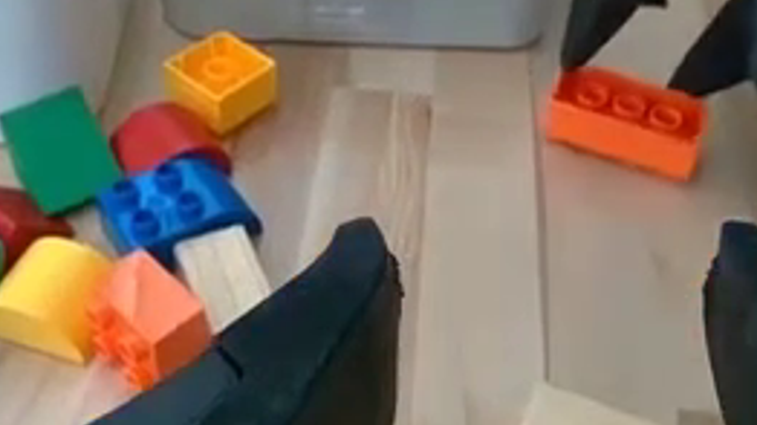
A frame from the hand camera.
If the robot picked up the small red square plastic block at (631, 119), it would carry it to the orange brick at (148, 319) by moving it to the left in the frame.
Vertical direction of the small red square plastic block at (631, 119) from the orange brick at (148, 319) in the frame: up
